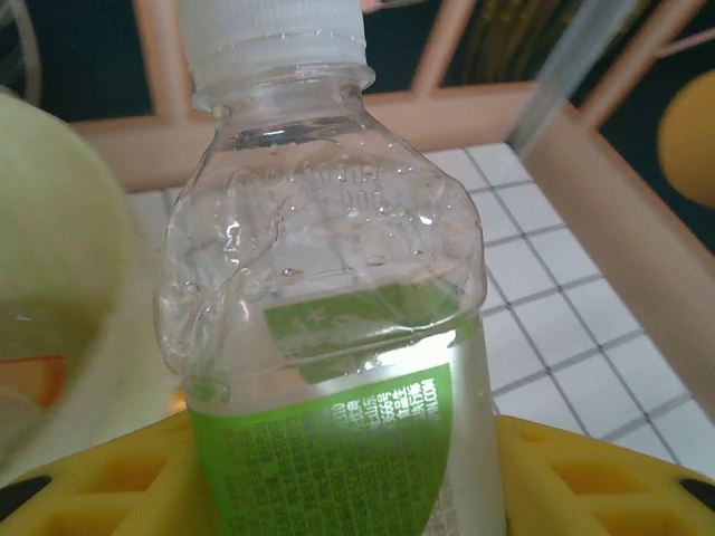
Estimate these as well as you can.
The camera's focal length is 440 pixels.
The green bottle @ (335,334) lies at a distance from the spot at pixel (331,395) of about 0.010 meters.
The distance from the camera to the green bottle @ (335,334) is 0.072 meters.
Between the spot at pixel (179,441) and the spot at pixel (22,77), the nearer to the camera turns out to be the spot at pixel (179,441).
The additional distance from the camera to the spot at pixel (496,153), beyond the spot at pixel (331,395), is 0.726 meters.
